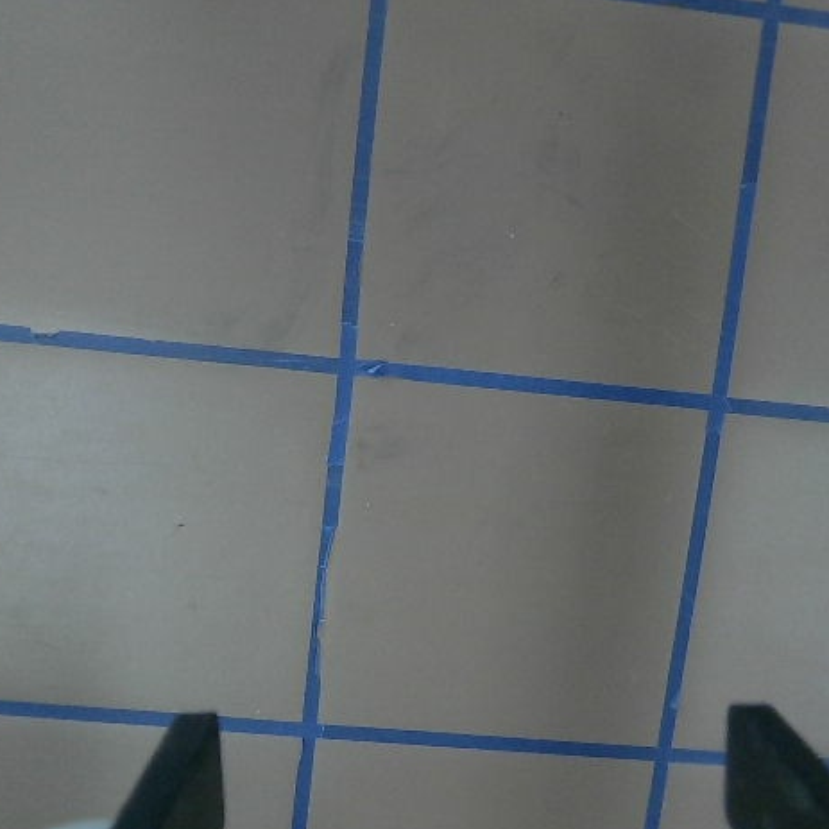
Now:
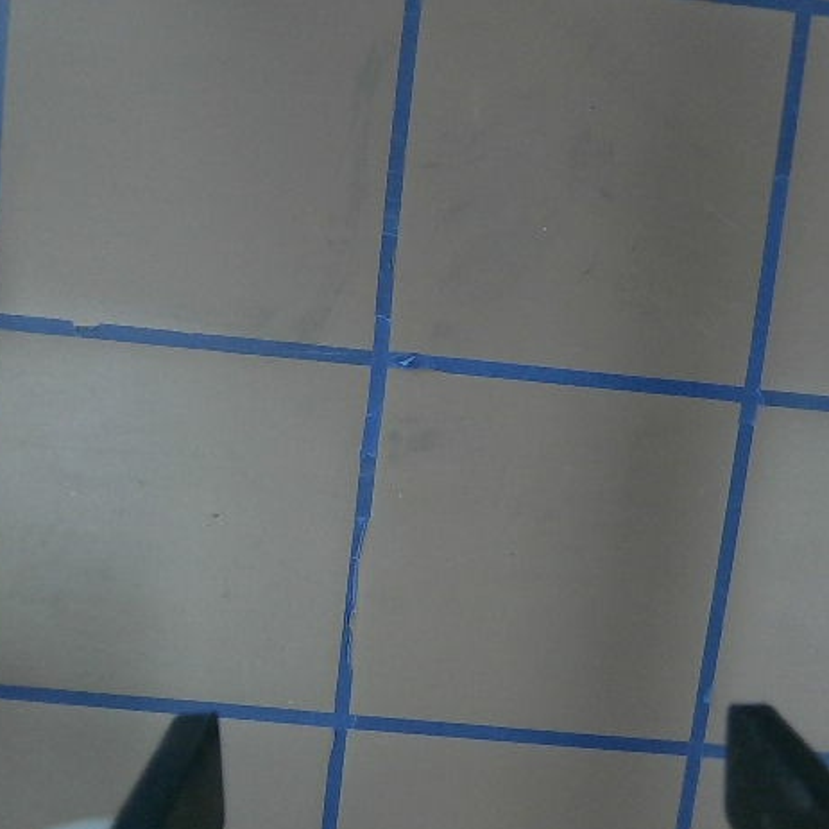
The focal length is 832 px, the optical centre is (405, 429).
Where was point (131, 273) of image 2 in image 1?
[91, 279]
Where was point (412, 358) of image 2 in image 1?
[380, 366]
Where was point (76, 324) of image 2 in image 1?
[34, 331]
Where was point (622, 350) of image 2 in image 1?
[590, 357]
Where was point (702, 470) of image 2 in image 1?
[670, 477]
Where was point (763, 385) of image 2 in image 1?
[730, 393]
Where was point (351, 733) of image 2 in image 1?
[320, 742]
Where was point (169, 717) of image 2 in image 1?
[138, 726]
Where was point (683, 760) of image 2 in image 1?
[651, 765]
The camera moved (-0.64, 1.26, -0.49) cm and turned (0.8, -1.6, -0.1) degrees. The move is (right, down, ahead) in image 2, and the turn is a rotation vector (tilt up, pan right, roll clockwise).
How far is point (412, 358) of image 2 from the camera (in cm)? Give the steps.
Same point in image 1: (380, 366)
Lens distortion: small
Corrected for the turn = (380, 366) rotated by (-0.8, 1.6, 0.1) degrees = (403, 378)
Shift in y = 378 - 358 = 20 px
Pixels from centre = 378 - 429 = -51 px
Depth = (focal length * move down - pixels from centre * move ahead) / shift = (832 * 1.26 - (-51) * (-0.49)) / 20 = (1048.32 - 24.99) / 20 = 1023.33 / 20 = 51.2 cm
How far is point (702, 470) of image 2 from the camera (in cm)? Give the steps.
Same point in image 1: (670, 477)
Lens distortion: small
Corrected for the turn = (670, 477) rotated by (-0.8, 1.6, 0.1) degrees = (696, 490)
Shift in y = 490 - 470 = 20 px
Pixels from centre = 490 - 429 = 61 px
Depth = (focal length * move down - pixels from centre * move ahead) / shift = (832 * 1.26 - 61 * (-0.49)) / 20 = (1048.32 - (-29.89)) / 20 = 1078.21 / 20 = 53.9 cm
